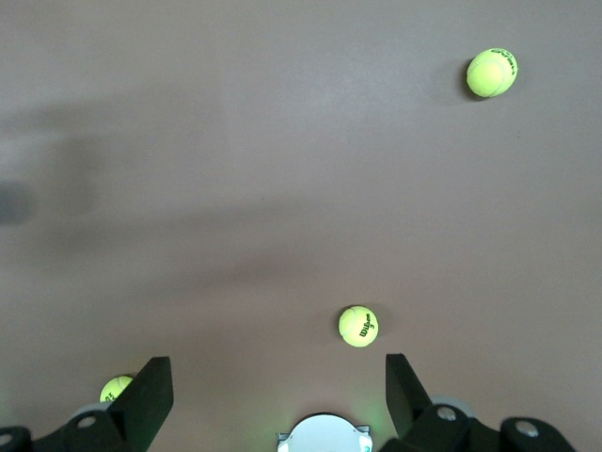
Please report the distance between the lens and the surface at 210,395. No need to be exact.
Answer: roughly 71 cm
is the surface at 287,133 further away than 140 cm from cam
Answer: no
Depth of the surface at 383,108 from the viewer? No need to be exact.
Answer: roughly 58 cm
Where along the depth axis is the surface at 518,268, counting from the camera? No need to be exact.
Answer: roughly 64 cm
